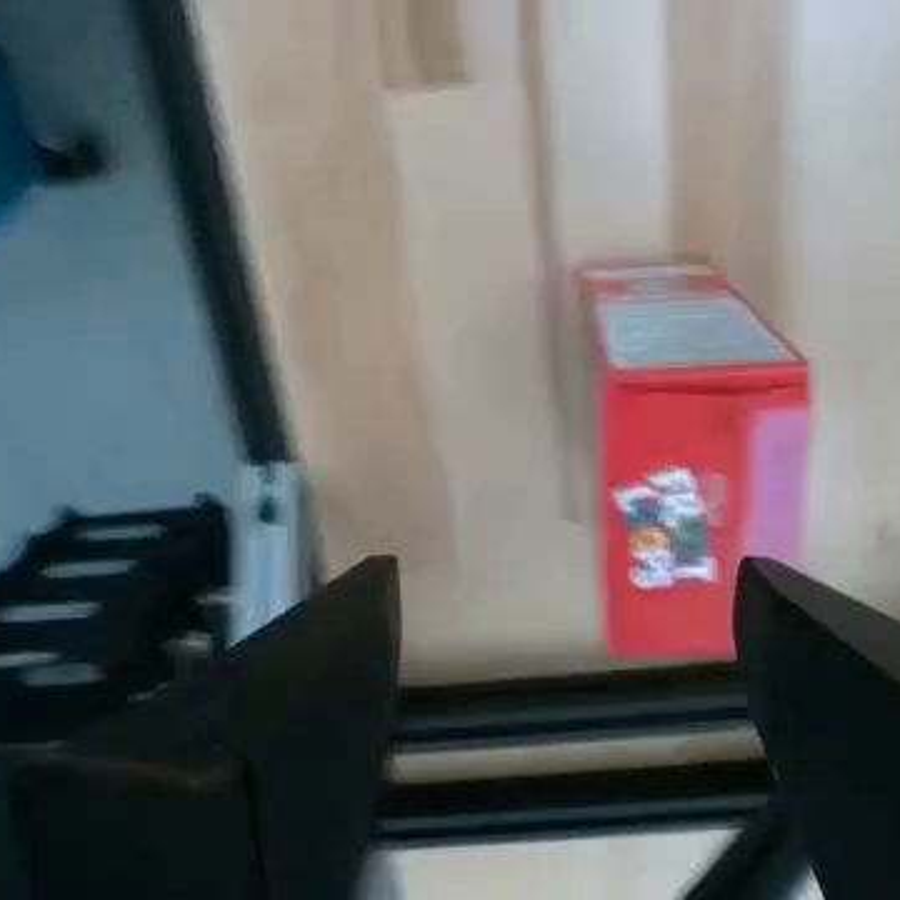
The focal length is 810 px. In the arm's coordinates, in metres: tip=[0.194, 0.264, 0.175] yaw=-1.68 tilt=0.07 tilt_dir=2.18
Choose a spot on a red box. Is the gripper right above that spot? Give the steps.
Red box: pixel (693, 451)
Spot straight below the gripper: (554, 297)
Gap right in the picture ~ 0.028 m
Gap up in the picture ~ -0.005 m
Picture right, in the arm's axes = (cos(yaw), sin(yaw)) = (cos(-1.68), sin(-1.68)) = (-0.109, -0.994)
Picture up, in the arm's axes = (-sin(yaw), cos(yaw)) = (0.994, -0.109)
Move = gap right * picture right + gap up * picture up = 0.028 * (-0.109, -0.994) + (-0.005) * (0.994, -0.109) = (-0.008, -0.027) m
Target = tip + move = (0.194, 0.264) + (-0.008, -0.027) = (0.186, 0.237) m
Length of the move = sqrt((-0.008)**2 + (-0.027)**2) = 0.028 m
Lined up (within 0.02 m)? 0.028 >= 0.02, so no
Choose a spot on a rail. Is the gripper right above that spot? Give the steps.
Rail: pixel (243, 368)
Spot straight below the gripper: (554, 297)
Gap right in the picture ~ -0.110 m
Gap up in the picture ~ -0.025 m
Picture right, in the arm's axes = (cos(yaw), sin(yaw)) = (cos(-1.68), sin(-1.68)) = (-0.109, -0.994)
Picture up, in the arm's axes = (-sin(yaw), cos(yaw)) = (0.994, -0.109)
Move = gap right * picture right + gap up * picture up = -0.110 * (-0.109, -0.994) + (-0.025) * (0.994, -0.109) = (-0.013, 0.112) m
Target = tip + move = (0.194, 0.264) + (-0.013, 0.112) = (0.181, 0.376) m
Length of the move = sqrt((-0.013)**2 + 0.112**2) = 0.113 m
Lined up (within 0.02 m)? 0.113 >= 0.02, so no
